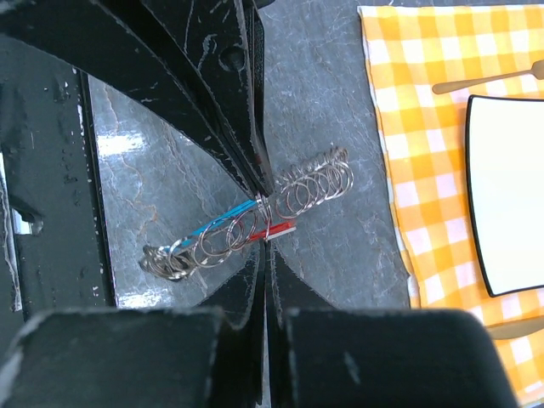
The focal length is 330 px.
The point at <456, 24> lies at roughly 37.7 centimetres from the camera.
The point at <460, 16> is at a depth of 37.9 centimetres.
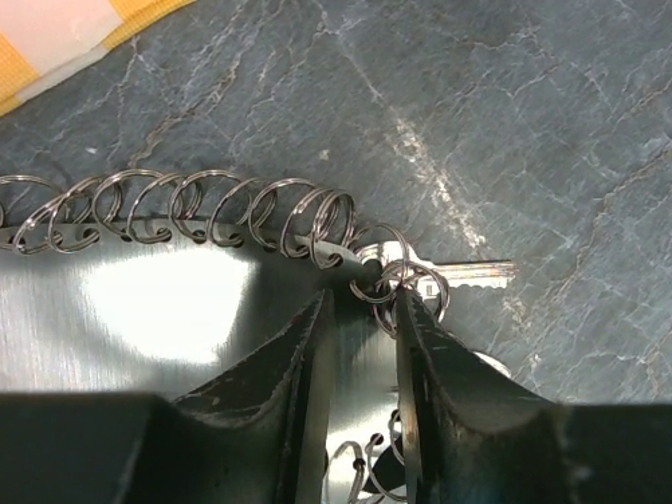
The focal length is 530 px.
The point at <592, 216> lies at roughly 16.3 centimetres from the camera.
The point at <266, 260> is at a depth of 15.3 centimetres.
